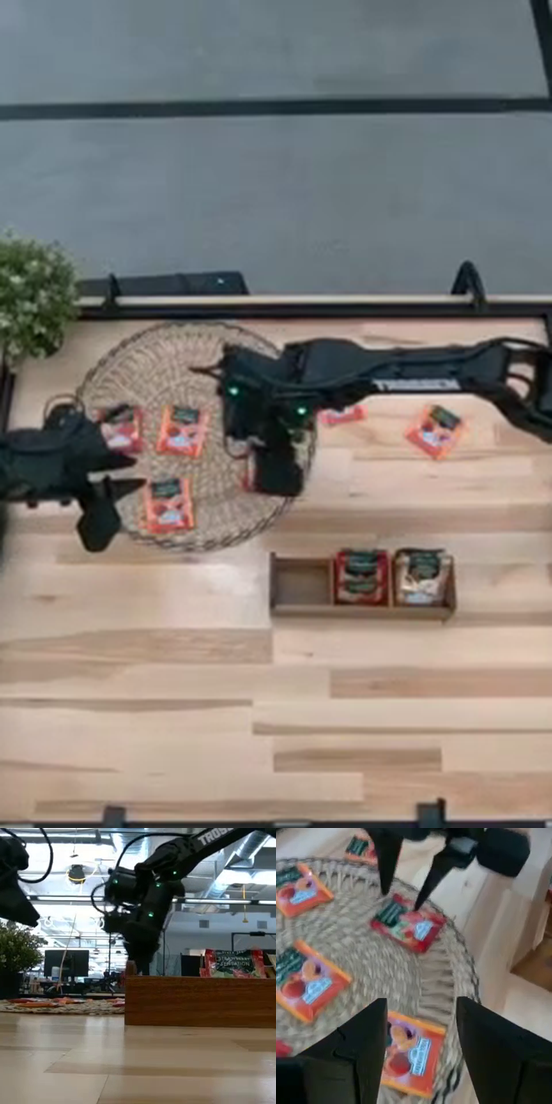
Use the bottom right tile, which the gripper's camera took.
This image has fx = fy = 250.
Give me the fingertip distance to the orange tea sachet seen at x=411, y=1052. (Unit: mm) 130 mm
